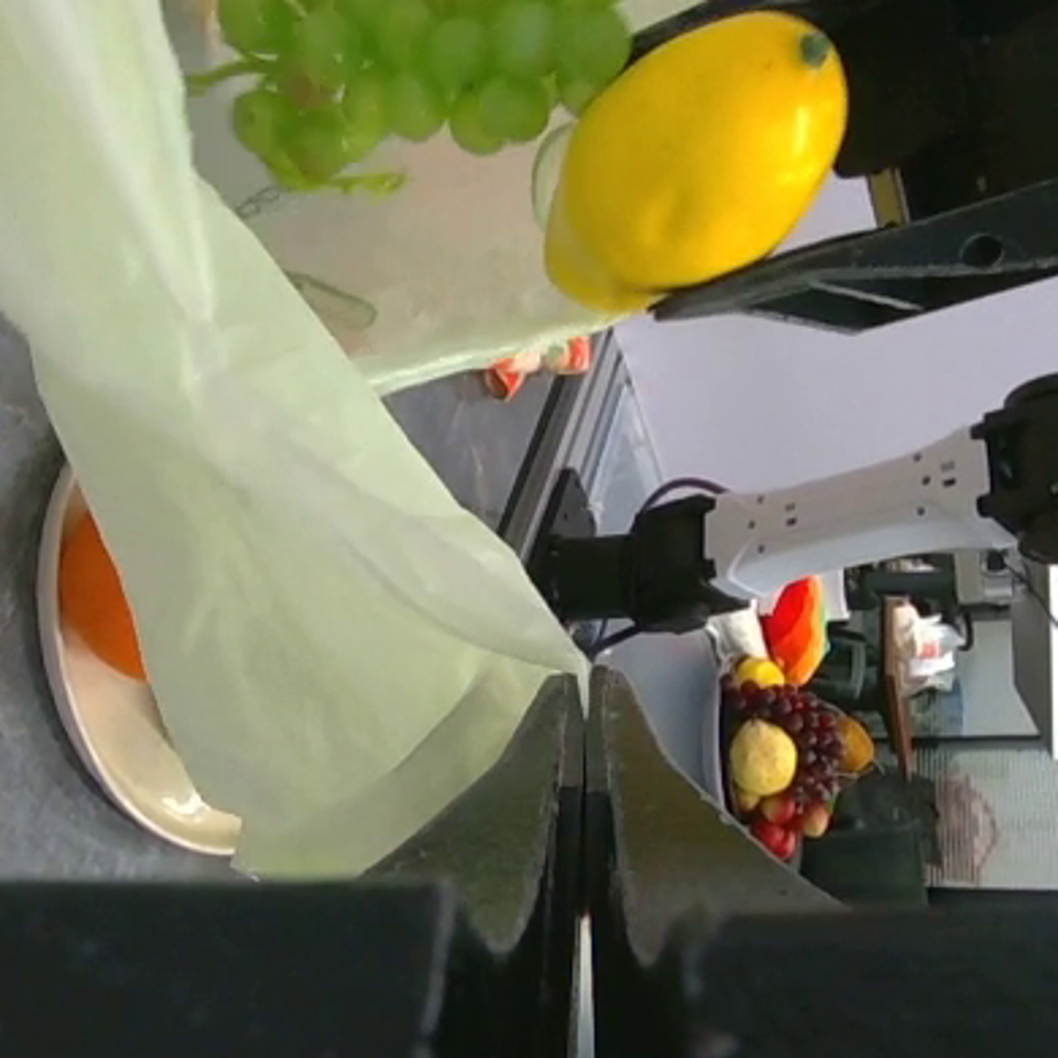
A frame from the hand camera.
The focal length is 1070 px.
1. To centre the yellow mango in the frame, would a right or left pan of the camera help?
right
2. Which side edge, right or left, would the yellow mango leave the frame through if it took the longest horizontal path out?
left
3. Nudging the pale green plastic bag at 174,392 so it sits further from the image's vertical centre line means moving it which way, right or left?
left
